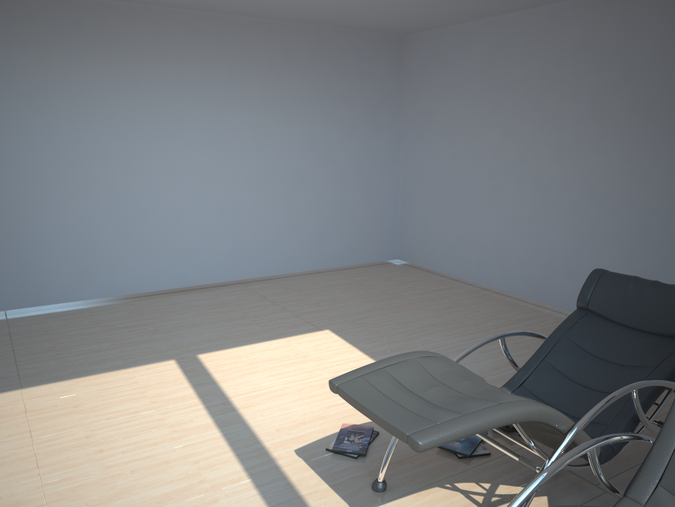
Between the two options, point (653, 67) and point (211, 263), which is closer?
point (653, 67)

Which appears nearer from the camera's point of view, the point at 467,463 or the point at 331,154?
the point at 467,463

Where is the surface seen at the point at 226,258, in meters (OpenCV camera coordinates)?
(-1.26, 0.06, 6.66)

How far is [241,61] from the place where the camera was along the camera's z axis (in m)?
6.35

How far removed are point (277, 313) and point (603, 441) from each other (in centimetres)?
390

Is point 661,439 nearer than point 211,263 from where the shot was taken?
Yes

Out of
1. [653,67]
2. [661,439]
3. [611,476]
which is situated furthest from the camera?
[653,67]

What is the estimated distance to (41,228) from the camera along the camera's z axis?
5601 millimetres

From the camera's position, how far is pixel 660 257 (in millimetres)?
4895

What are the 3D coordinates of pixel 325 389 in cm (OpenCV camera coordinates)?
(-8, 93, 403)

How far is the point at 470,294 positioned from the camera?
21.1 feet

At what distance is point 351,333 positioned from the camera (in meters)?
5.15

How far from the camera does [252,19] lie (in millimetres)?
6322

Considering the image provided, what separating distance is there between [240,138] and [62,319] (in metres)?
2.62

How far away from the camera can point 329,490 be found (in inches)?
114

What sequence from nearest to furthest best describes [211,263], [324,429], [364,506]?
[364,506]
[324,429]
[211,263]

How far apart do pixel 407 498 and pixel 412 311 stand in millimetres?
3063

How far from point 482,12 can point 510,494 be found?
481cm

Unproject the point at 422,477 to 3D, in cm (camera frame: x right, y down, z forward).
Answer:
(44, 115, 301)

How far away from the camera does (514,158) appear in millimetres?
6102

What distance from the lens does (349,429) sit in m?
3.43

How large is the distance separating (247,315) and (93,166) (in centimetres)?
211

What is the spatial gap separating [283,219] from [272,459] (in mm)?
4092
